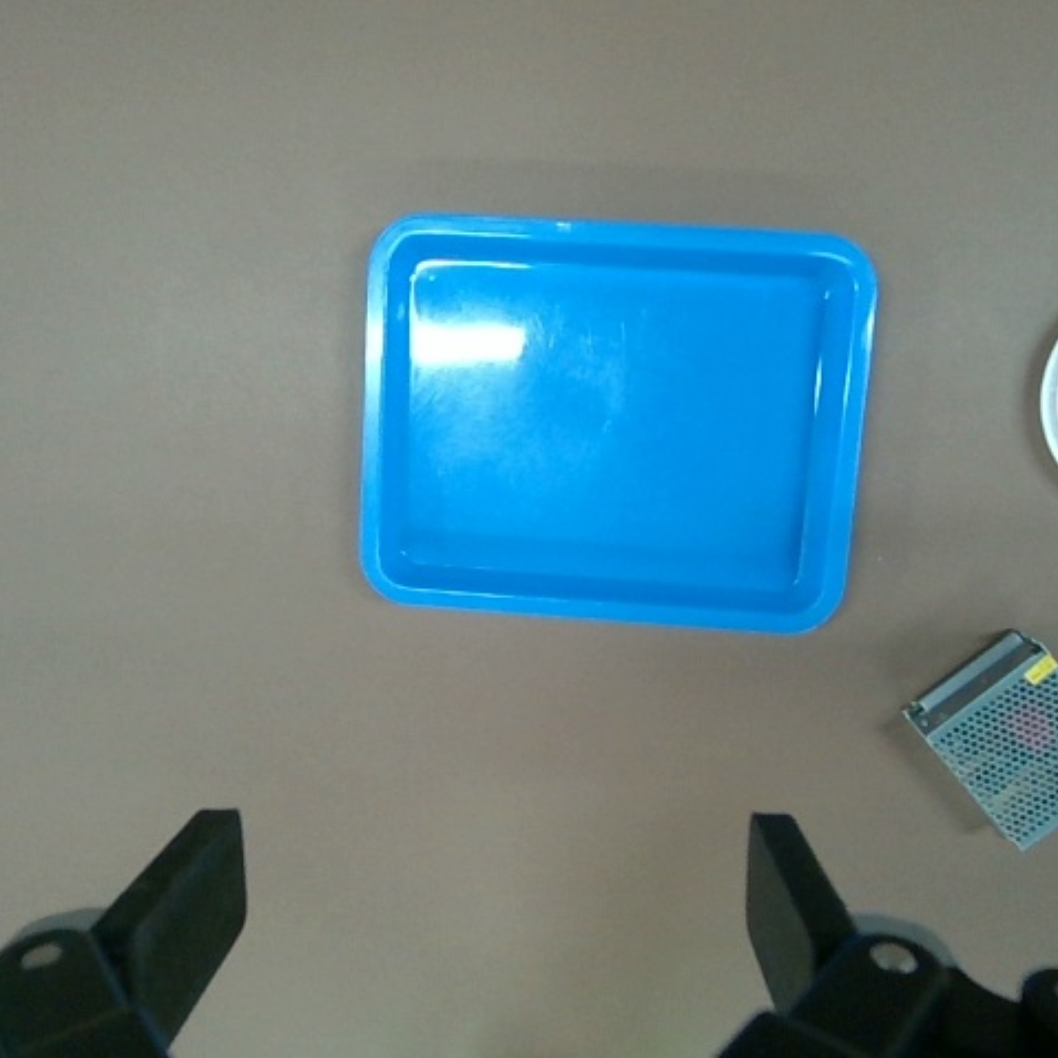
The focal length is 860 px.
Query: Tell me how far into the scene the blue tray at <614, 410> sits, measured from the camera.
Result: 60.3 cm
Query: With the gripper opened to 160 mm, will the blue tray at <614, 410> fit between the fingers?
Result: No
